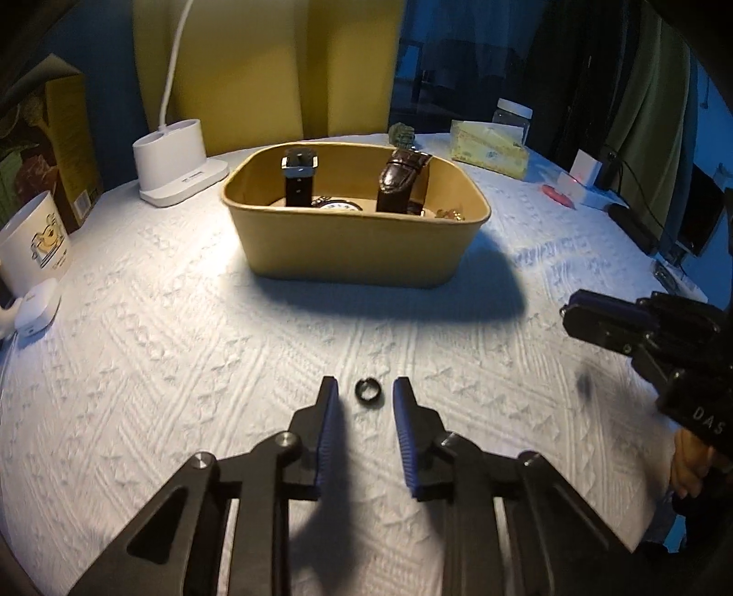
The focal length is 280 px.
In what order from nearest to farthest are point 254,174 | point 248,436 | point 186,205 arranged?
point 248,436 → point 254,174 → point 186,205

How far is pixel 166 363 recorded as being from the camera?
0.13 metres

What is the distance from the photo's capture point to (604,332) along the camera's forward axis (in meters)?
0.10

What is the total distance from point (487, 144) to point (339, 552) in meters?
0.46

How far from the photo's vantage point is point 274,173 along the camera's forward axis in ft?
0.68

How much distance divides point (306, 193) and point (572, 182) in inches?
18.33

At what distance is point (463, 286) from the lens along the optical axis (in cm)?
18.6

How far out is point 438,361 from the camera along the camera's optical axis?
147 millimetres

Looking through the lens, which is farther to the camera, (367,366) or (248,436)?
(367,366)

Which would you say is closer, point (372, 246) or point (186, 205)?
point (372, 246)

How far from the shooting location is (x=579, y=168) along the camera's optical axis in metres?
0.33

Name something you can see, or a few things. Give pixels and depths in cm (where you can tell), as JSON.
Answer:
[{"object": "dark ring", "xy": [368, 392]}, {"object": "white earbud case", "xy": [35, 307]}, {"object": "mug", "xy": [32, 248]}, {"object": "tan box", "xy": [358, 248], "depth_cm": 15.0}]

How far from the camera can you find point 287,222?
0.13 metres

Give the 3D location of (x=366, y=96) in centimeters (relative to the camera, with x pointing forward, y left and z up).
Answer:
(34.4, -0.5, 33.7)

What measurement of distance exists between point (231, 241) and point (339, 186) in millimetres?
104

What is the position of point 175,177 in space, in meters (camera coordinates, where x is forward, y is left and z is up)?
(0.248, 0.219, 0.158)

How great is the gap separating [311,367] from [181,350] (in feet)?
0.25

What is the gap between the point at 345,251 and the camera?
0.15 m
